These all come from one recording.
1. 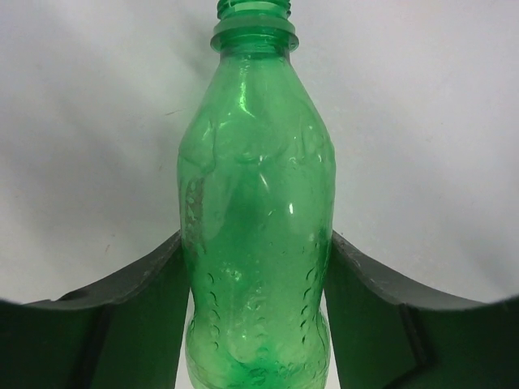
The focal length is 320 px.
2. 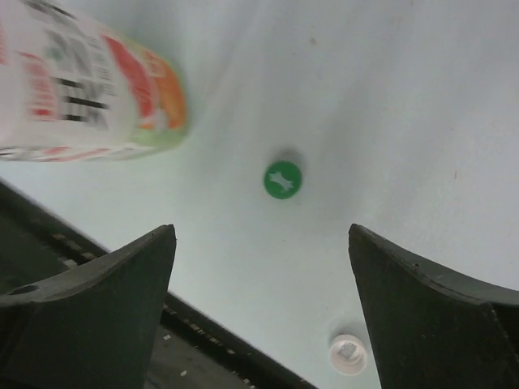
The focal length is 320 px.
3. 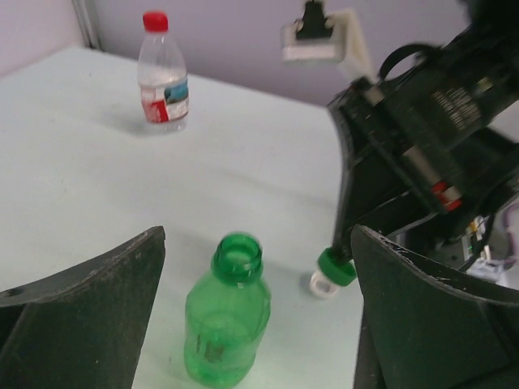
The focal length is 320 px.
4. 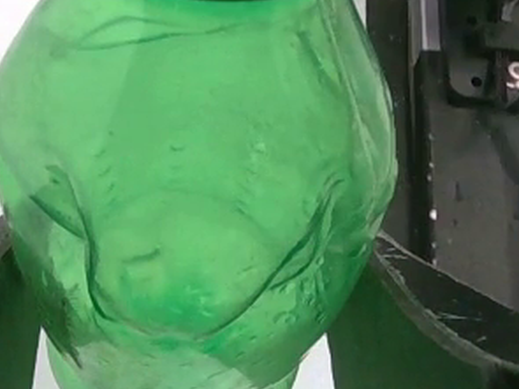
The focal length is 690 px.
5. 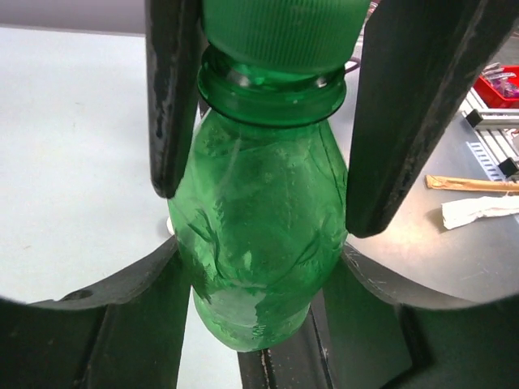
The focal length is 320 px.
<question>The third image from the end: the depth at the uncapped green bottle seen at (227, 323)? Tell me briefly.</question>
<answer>It's roughly 7.9 inches from the lens.</answer>
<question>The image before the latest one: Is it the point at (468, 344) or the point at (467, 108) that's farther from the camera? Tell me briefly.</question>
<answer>The point at (467, 108) is further.</answer>
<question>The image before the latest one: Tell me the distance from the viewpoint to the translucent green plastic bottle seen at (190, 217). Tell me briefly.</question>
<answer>The translucent green plastic bottle seen at (190, 217) sits about 3.4 inches away.</answer>
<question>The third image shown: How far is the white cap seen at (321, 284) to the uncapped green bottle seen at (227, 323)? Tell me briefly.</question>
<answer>Around 6.9 inches.</answer>
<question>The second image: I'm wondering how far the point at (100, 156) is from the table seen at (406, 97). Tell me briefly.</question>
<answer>Around 8.7 inches.</answer>
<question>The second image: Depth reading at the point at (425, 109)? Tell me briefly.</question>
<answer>9.0 inches, roughly.</answer>
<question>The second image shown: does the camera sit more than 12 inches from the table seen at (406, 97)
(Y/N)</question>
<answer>N</answer>
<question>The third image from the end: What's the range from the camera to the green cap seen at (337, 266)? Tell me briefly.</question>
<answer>Its depth is about 9.1 inches.</answer>
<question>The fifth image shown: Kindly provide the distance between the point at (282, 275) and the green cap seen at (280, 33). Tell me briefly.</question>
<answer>That's roughly 2.5 inches.</answer>
